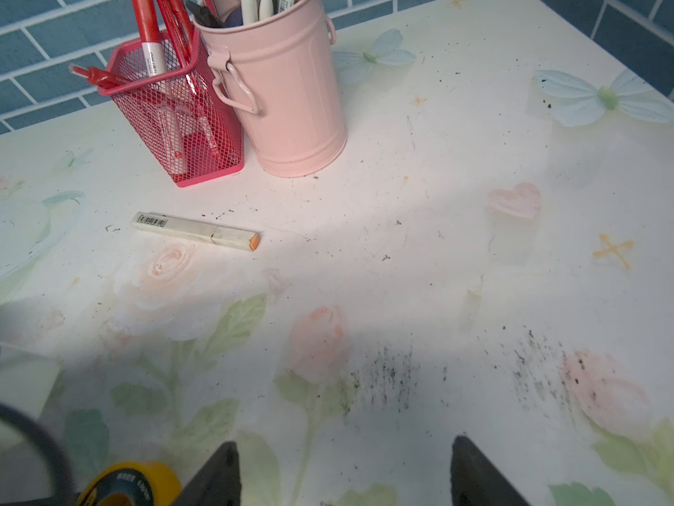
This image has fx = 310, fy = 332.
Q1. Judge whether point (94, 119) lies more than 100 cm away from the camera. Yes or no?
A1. No

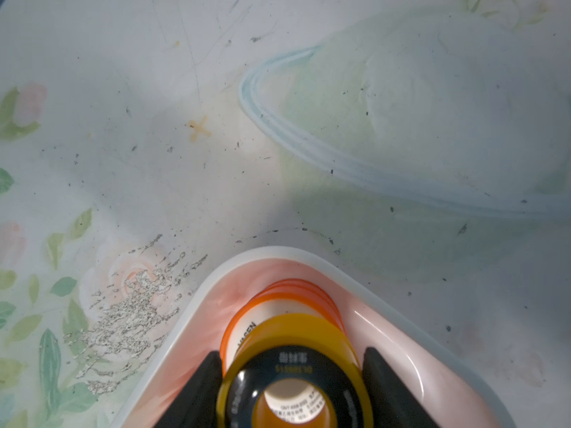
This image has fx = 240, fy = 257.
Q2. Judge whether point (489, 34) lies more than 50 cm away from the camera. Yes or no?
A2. No

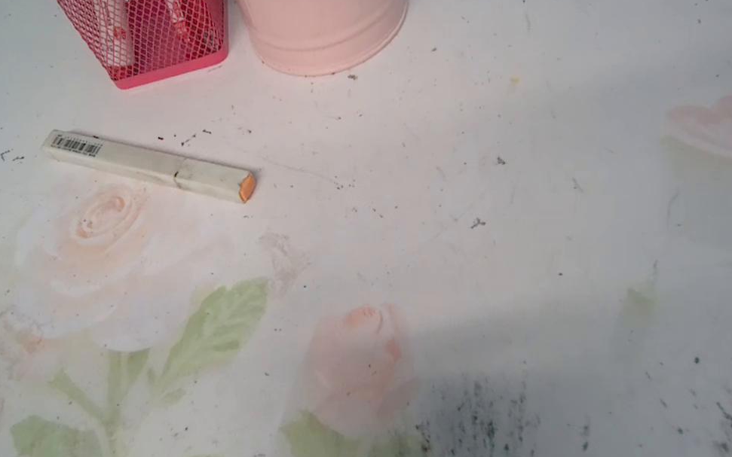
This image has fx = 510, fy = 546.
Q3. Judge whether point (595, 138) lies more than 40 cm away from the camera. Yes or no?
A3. No

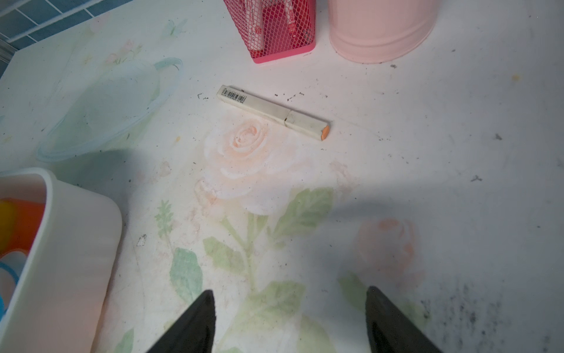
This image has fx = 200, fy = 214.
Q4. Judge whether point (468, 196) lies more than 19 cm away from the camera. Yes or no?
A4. No

